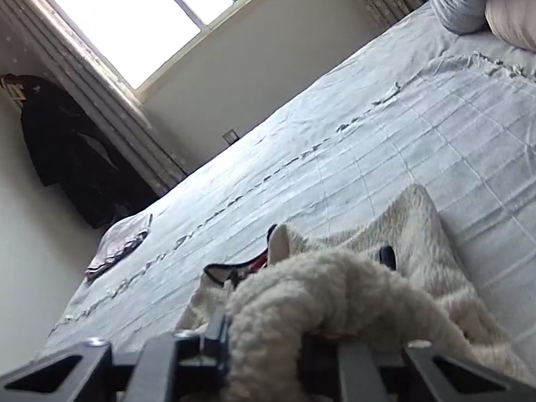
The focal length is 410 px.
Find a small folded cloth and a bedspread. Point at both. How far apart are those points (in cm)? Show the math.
Small folded cloth: pixel (120, 245), depth ≈ 147.7 cm
Bedspread: pixel (523, 174), depth ≈ 37.0 cm
Difference across the image ≈ 80.5 cm
Depth difference = 147.7 − 37.0 = 110.7 cm
Total distance = √(difference across the image² + depth difference²) = √(80.5² + 110.7²) = 136.9 cm
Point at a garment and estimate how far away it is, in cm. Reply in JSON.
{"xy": [233, 270], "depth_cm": 62.8}
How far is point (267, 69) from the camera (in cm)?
243.2
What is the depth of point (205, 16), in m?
2.438
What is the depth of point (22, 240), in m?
2.109
